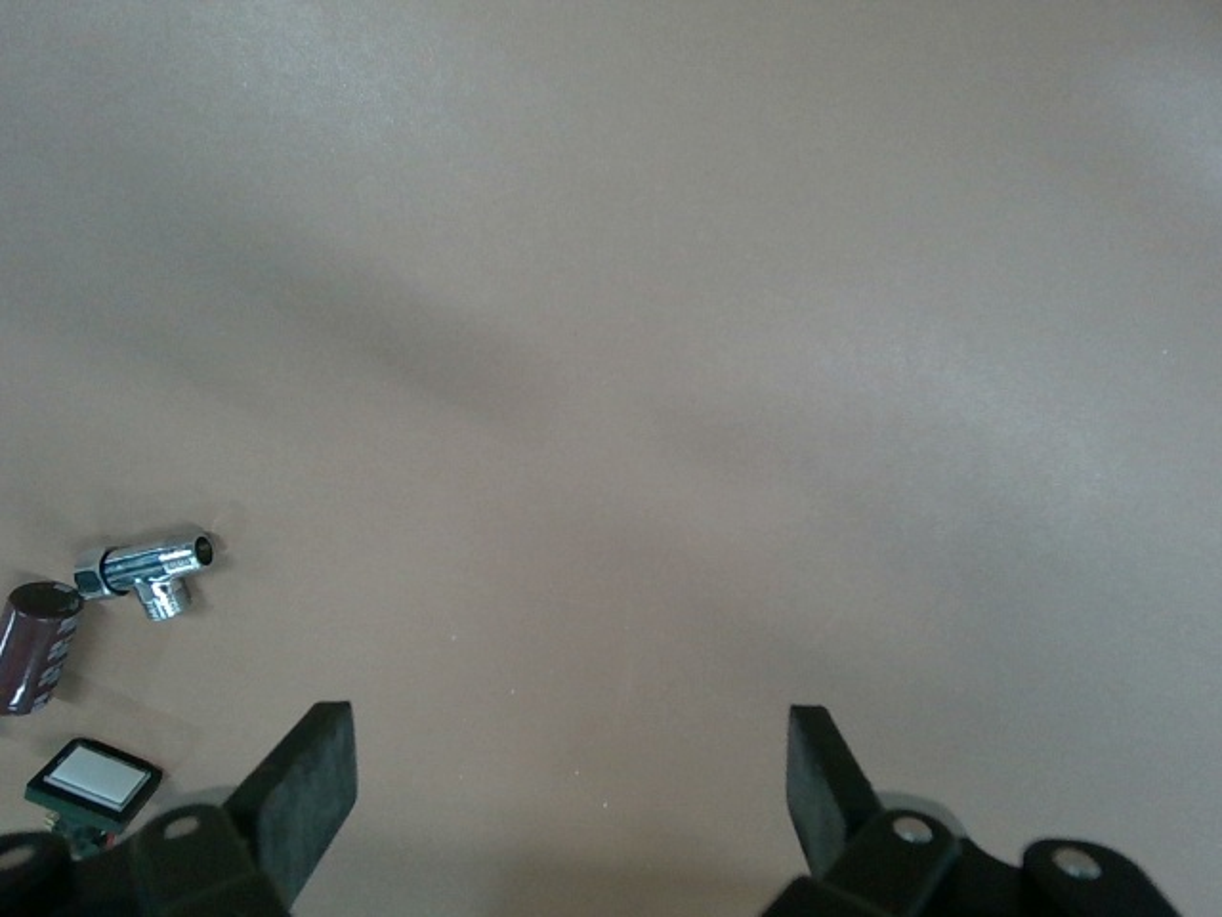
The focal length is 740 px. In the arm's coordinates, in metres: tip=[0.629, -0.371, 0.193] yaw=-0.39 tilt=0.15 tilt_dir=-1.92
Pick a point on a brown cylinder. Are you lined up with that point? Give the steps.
Brown cylinder: pixel (41, 616)
Where the gripper would land: (592, 497)
Gap right in the picture ≈ -0.265 m
Gap up in the picture ≈ -0.049 m
Picture right, in the arm's axes = (cos(yaw), sin(yaw)) = (cos(-0.39), sin(-0.39)) = (0.925, -0.380)
Picture up, in the arm's axes = (-sin(yaw), cos(yaw)) = (0.380, 0.925)
Move = gap right * picture right + gap up * picture up = -0.265 * (0.925, -0.380) + (-0.049) * (0.380, 0.925) = (-0.264, 0.055) m
Target = tip + move = (0.629, -0.371) + (-0.264, 0.055) = (0.365, -0.316) m
Distance to move = sqrt((-0.264)^2 + 0.055^2) = 0.270 m
Lined up (within 0.02 m)? 0.270 >= 0.02, so no
